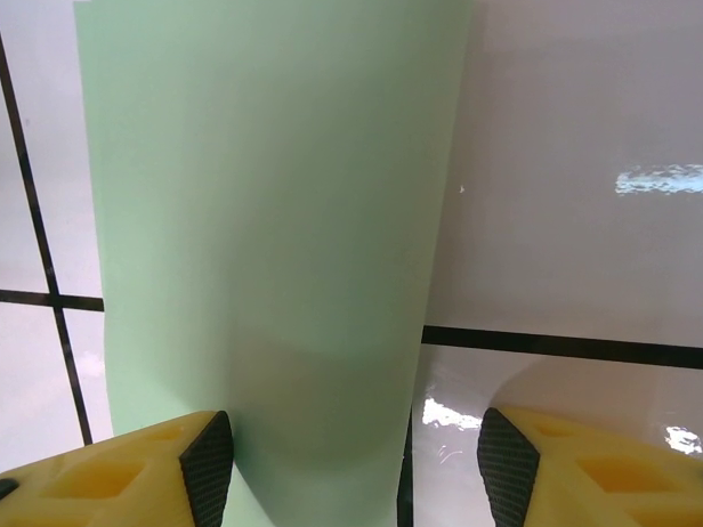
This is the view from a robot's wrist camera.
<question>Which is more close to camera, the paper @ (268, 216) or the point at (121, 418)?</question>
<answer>the paper @ (268, 216)</answer>
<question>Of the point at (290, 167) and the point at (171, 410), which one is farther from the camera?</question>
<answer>the point at (171, 410)</answer>
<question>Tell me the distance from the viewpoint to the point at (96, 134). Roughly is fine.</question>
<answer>106 mm</answer>
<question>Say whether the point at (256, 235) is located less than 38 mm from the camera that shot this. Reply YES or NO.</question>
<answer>NO</answer>
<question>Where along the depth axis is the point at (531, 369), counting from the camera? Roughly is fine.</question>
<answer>87 mm</answer>
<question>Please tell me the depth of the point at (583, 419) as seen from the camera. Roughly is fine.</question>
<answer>86 mm</answer>
